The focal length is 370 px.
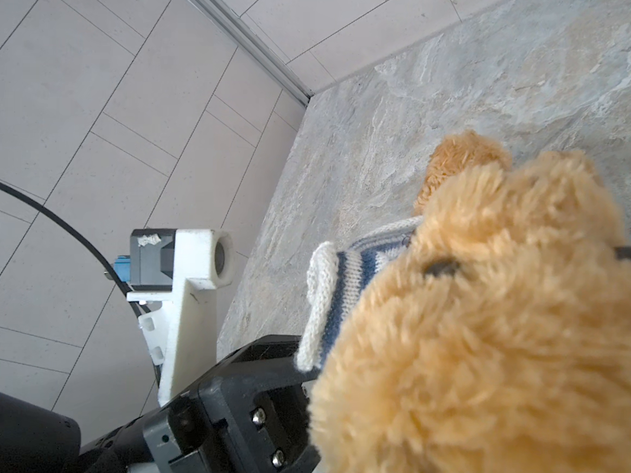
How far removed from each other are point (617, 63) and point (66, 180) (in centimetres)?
75.3

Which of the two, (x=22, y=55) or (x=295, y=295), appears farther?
(x=22, y=55)

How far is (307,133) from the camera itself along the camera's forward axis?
0.779 meters

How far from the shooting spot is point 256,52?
32.00 inches

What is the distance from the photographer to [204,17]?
0.766m

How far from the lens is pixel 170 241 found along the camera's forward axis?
0.207m

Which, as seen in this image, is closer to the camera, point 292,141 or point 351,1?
point 351,1

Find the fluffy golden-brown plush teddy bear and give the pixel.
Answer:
(569,369)

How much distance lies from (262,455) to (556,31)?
511 mm

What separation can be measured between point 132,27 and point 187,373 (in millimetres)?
680

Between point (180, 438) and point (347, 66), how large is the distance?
73.6 cm

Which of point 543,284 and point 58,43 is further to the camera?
point 58,43

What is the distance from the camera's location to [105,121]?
668 mm

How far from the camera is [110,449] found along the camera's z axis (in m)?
0.208

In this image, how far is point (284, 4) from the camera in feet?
2.307

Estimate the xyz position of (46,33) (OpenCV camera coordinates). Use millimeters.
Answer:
(-399, -290, 629)

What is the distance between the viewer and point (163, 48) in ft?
2.370

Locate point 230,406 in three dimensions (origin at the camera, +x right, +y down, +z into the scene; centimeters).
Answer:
(-3.7, 7.3, 17.6)
